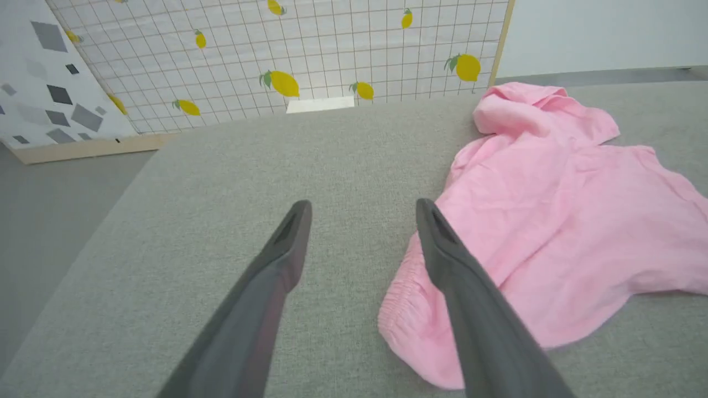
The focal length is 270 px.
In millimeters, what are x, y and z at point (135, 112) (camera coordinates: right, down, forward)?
(-748, -261, 901)

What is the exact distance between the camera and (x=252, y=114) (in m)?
0.932

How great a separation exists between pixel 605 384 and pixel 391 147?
25.6cm

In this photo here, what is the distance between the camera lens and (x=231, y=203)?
276mm

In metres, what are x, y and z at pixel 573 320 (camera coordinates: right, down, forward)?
(0.140, 0.085, 0.166)

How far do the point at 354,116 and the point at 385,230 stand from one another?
8.35 inches

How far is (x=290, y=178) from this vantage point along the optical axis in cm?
29.2

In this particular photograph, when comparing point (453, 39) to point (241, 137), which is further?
point (453, 39)

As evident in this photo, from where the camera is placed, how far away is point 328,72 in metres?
0.846

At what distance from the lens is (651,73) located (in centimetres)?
105.5

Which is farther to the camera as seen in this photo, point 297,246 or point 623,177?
point 623,177

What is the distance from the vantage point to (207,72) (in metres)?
0.823

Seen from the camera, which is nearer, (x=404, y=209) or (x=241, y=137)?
(x=404, y=209)

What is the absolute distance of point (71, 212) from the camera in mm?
836

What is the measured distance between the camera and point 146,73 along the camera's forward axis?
81.2 cm

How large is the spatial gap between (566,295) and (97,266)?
0.395 metres

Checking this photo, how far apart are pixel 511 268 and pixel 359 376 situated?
0.123m

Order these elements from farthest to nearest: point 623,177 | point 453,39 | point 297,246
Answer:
point 453,39 > point 623,177 > point 297,246

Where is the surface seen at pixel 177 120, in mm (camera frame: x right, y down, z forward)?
(-617, -240, 932)

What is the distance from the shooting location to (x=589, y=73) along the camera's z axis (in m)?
1.045

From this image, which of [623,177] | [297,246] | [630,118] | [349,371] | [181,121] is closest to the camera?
[297,246]

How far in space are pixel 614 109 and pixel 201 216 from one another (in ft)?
1.710

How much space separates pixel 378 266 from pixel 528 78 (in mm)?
1170
